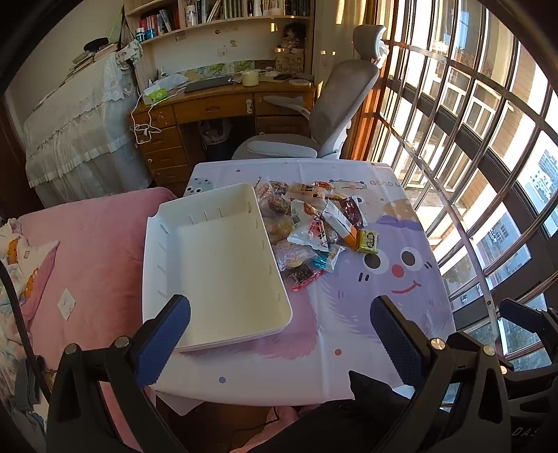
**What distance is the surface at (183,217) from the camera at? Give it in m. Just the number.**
0.484

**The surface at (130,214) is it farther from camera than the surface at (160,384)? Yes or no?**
Yes.

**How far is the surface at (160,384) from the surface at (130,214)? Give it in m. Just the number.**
0.651

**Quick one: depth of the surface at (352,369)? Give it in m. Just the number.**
0.318

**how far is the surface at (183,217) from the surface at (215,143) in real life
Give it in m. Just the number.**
1.262

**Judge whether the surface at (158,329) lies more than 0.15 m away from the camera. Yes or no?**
No.

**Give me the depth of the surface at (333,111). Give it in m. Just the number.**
0.743

